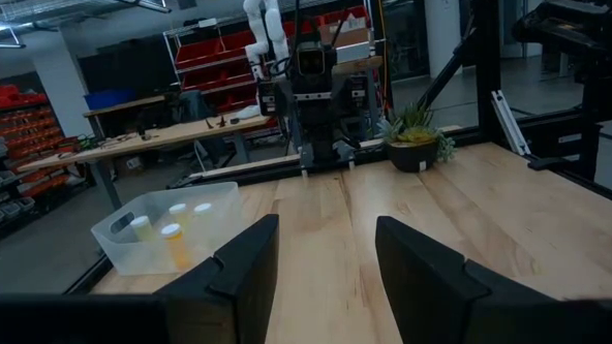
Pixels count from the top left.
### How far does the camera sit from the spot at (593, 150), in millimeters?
741 millimeters.

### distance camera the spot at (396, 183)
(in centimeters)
The spot at (396, 183) sits about 62.7 centimeters away.

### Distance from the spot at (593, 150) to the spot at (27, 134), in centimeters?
Roughly 515.1 centimeters.

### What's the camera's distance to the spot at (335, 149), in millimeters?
It's roughly 774 millimeters from the lens.

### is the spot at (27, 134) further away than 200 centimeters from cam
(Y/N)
Y.

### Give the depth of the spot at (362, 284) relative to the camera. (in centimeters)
Depth: 37.8 centimeters.

